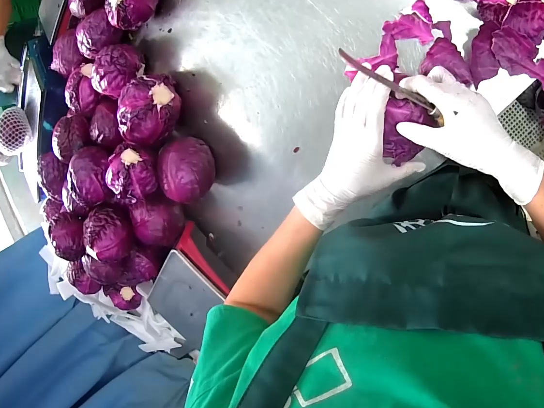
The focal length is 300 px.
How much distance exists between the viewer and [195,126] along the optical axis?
0.529m

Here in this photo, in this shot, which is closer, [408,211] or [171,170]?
[408,211]

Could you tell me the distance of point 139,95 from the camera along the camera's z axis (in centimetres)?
42.8

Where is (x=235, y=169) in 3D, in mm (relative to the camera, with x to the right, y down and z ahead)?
(-67, -62, 534)

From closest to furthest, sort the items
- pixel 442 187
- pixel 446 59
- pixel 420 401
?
pixel 420 401 < pixel 446 59 < pixel 442 187

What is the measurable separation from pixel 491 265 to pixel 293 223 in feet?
0.727

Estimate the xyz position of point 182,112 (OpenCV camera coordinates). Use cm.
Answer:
(-17.6, -16.8, 53.3)

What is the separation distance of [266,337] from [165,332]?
0.786 m

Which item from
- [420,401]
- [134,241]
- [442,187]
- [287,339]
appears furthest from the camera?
[134,241]

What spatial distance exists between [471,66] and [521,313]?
0.311m

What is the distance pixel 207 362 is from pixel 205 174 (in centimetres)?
32.0

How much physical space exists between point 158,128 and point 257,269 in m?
0.288

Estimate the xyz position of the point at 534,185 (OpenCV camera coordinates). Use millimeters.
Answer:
(242, -13, 198)

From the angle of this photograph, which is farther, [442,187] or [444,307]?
[442,187]

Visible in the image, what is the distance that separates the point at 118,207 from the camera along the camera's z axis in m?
0.552

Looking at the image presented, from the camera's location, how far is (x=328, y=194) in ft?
1.084

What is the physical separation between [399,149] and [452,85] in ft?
0.327

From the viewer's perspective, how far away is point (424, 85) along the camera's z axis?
241 mm

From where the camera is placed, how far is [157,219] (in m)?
0.535

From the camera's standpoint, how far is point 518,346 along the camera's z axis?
0.131 m

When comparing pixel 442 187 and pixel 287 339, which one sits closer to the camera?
pixel 287 339

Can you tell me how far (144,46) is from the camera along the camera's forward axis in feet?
1.651

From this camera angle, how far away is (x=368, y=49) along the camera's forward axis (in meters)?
0.356
